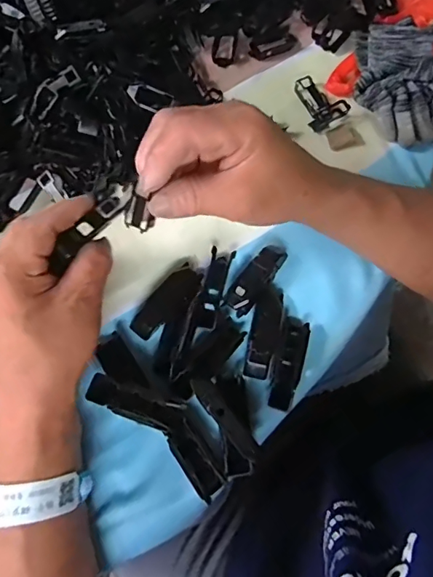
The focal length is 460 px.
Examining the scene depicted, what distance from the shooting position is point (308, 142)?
41.5 centimetres

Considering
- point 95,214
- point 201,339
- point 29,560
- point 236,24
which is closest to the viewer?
point 29,560

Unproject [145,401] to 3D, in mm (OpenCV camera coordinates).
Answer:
(-48, 75, 345)

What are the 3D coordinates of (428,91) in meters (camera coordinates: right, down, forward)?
(0.197, -0.183, 0.392)

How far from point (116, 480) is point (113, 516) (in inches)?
0.85

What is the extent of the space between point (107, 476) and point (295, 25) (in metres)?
0.45

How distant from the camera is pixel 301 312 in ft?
1.25

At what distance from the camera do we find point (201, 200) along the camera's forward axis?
28.4 centimetres

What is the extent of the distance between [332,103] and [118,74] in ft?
0.67

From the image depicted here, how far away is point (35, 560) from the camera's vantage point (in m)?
0.29

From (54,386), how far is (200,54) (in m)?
0.34

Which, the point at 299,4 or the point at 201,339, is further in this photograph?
the point at 299,4

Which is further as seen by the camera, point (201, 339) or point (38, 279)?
point (201, 339)

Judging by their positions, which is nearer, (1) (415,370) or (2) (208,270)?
(2) (208,270)

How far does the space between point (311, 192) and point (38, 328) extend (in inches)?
7.51

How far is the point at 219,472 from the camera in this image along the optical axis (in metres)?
0.35

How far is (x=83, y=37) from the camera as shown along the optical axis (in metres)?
0.40

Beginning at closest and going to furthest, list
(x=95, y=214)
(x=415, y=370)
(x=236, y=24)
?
1. (x=95, y=214)
2. (x=236, y=24)
3. (x=415, y=370)

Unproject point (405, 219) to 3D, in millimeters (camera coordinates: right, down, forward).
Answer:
(137, -51, 321)

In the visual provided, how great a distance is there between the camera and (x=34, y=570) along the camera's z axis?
0.29 metres

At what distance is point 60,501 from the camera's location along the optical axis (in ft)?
1.00

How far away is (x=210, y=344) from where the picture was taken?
367 millimetres

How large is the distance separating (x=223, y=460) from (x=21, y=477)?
12.9 cm
